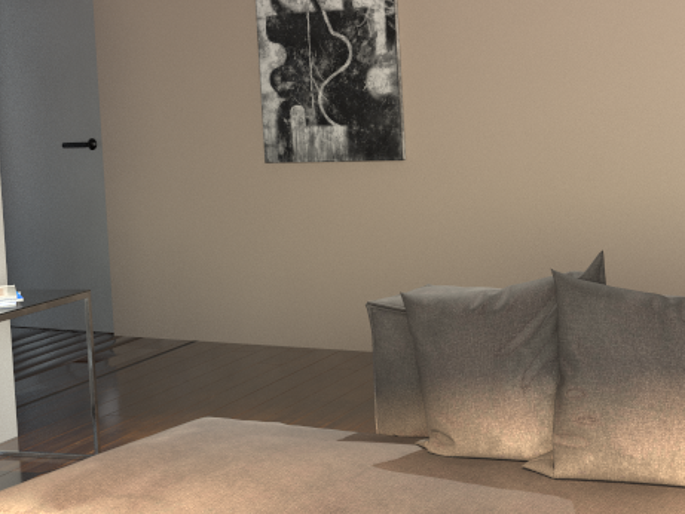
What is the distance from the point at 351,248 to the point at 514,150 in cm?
95

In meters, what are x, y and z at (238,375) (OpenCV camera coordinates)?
(-0.43, 0.49, 5.66)

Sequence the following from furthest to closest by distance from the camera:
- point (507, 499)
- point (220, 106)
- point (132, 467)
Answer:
point (220, 106) > point (132, 467) > point (507, 499)

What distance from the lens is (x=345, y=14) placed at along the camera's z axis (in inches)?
226

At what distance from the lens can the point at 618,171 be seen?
5.12 meters

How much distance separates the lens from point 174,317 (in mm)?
6582

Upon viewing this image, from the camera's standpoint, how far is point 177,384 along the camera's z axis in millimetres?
5578

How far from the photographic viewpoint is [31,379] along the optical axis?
589 centimetres

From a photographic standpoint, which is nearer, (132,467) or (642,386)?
(642,386)

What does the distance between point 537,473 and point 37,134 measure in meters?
5.04

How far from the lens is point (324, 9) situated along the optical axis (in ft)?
19.0

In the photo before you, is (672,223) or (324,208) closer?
(672,223)

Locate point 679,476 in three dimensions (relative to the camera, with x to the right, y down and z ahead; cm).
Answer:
(61, 40, 236)

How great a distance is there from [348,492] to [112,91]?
4.47 meters

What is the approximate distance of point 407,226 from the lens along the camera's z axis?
5733 millimetres

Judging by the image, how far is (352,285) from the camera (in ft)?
19.5

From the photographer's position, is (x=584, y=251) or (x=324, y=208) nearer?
(x=584, y=251)

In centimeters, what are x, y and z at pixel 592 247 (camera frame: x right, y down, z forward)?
(101, -4, 524)

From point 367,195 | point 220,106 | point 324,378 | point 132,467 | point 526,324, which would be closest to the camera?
point 526,324

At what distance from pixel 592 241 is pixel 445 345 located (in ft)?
8.74

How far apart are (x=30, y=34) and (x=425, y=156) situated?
2484mm

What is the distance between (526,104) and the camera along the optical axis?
5.32 meters

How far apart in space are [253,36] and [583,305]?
3.86m
